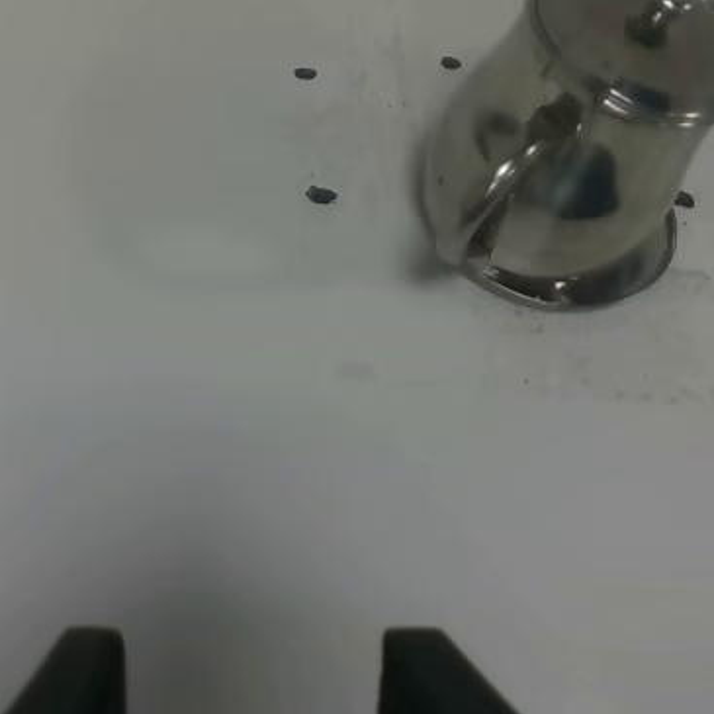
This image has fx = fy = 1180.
The end effector points straight at the stainless steel teapot at (x=580, y=118) after shifting 0.106 m right and 0.007 m up.
The range from the camera to the stainless steel teapot at (x=580, y=118) is 0.363 m.
